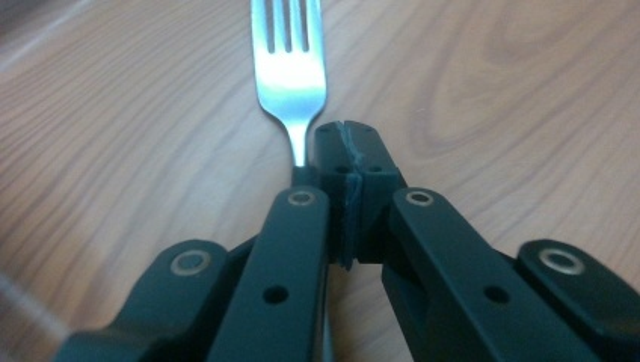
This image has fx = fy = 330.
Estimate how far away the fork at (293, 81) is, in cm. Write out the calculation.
True size ≈ 2.4 cm
Opposite edges: (256, 84), (325, 79)
Apparent size = √((325 − 256)² + (84 − 79)²) = 69 px
Depth = focal length × true size / apparent size = 330 × 2.4 / 69 = 11.5 cm
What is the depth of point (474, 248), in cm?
6.3
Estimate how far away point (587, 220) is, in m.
0.12
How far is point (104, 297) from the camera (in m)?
0.10
